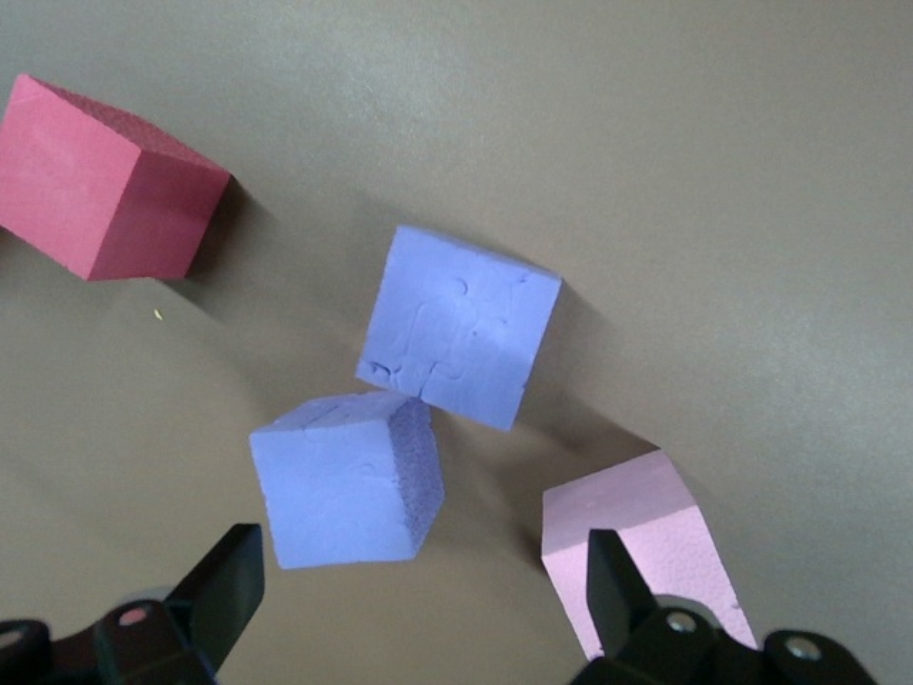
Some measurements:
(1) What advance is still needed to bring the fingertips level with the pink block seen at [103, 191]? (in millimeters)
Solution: ~61 mm
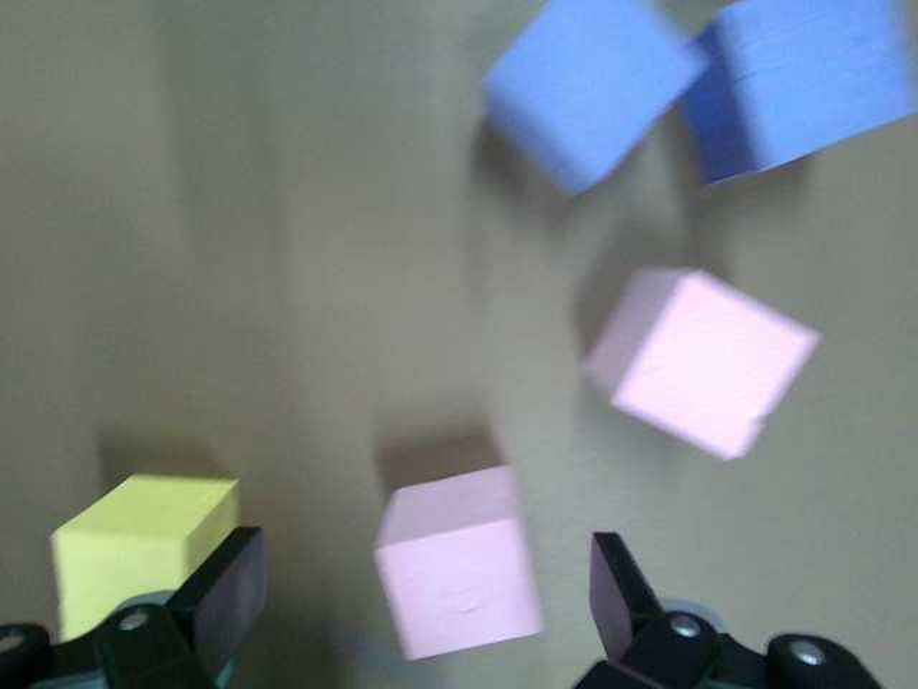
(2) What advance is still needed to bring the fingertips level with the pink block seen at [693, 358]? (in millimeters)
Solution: ~66 mm
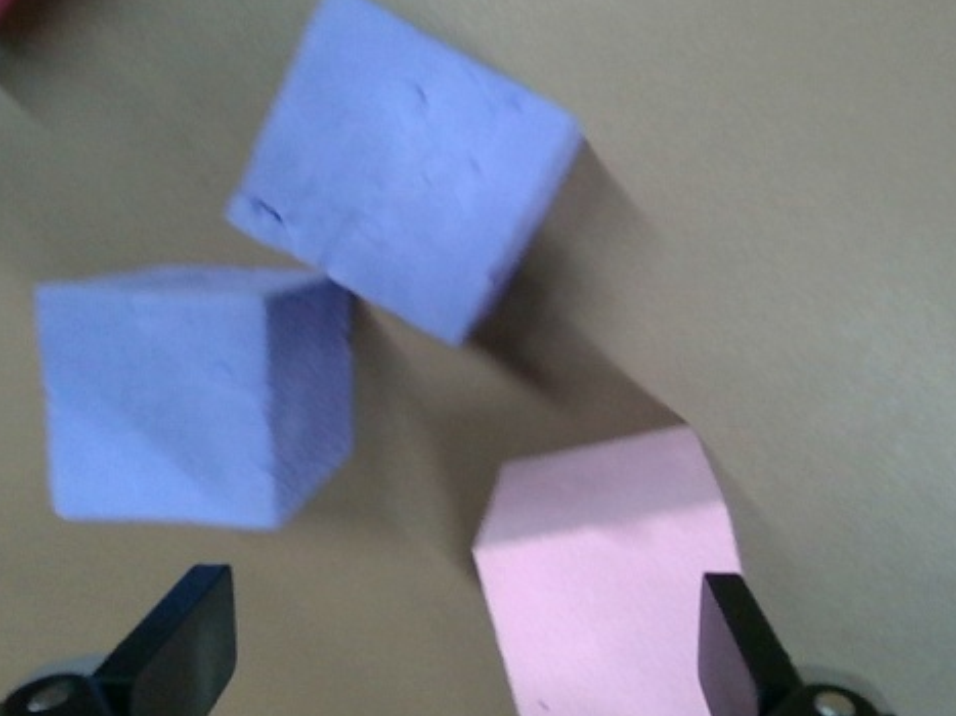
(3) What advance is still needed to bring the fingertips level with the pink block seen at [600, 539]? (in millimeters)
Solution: ~19 mm
